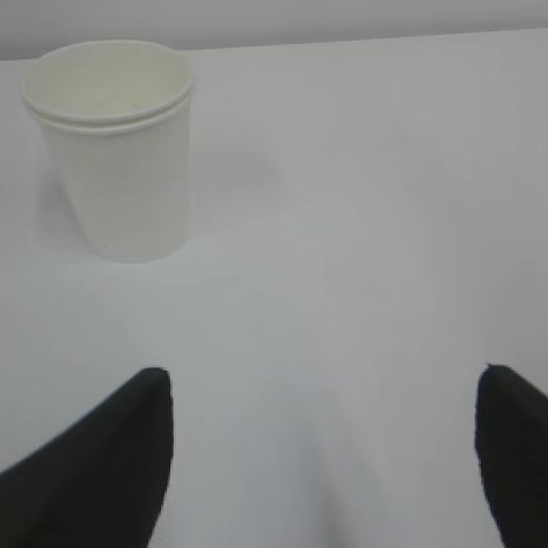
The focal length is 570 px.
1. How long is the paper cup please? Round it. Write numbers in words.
ten centimetres
